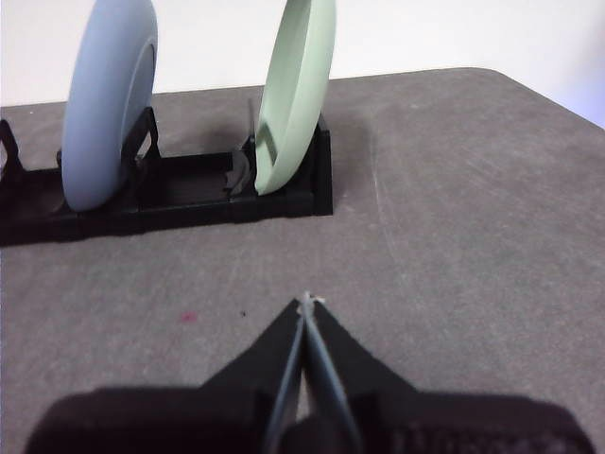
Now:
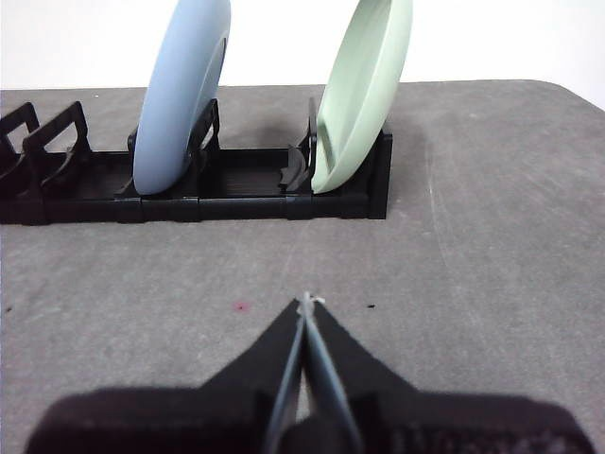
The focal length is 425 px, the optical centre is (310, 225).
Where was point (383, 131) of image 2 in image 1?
[320, 128]
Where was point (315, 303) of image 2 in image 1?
on the gripper
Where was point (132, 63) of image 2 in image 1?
[67, 76]
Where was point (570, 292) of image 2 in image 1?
[509, 270]
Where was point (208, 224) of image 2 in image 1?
[151, 235]
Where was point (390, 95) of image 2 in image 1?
[322, 90]
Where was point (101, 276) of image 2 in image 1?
[39, 300]
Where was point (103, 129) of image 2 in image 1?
[38, 146]
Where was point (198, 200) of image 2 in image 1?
[139, 211]
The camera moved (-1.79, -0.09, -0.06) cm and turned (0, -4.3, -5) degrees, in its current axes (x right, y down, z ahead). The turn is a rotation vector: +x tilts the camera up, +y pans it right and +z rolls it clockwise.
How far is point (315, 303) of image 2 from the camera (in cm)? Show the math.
Match in image 1: it moves with the camera, so can't triangulate
Depth by eye ≈ 12.2 cm
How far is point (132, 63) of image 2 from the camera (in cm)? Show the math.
Match in image 1: (67, 76)
Lens distortion: small
Corrected for the turn = (67, 76) rotated by (0, 4.3, 5) degrees = (121, 63)
Disparity in x = 121 - 132 = -11 px
Pixels from centre = 121 - 310 = -189 px
Depth = (focal length × move right - pixels from centre × move ahead) / disparity = (425 × (-1.79) - (-189) × (-0.06)) / (-11) = (-760.75 - 11.34) / (-11) = -772.09 / (-11) = 70.2 cm
